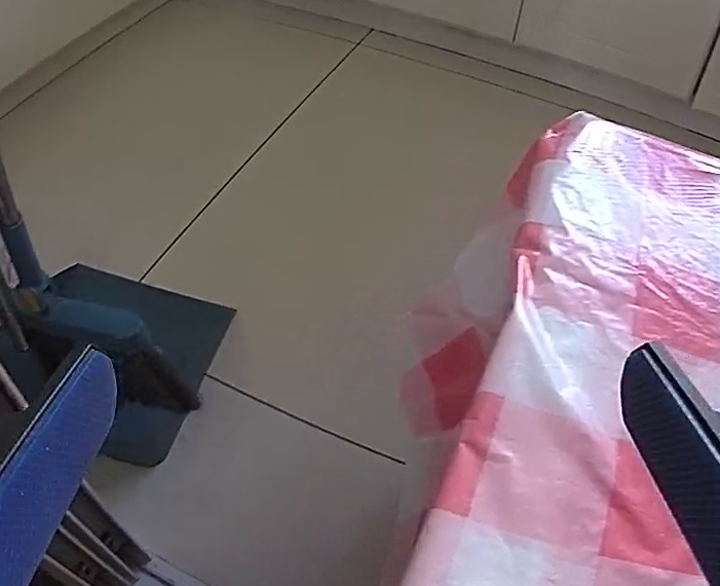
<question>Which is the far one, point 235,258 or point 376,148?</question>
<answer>point 376,148</answer>
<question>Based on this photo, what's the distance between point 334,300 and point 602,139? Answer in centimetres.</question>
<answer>50.9 centimeters</answer>
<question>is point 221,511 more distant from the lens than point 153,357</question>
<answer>yes</answer>
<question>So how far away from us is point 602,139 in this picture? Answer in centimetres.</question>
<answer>38.1 centimeters</answer>
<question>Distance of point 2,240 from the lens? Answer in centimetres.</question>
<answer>44.9 centimeters</answer>
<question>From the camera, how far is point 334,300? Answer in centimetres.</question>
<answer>84.0 centimeters</answer>
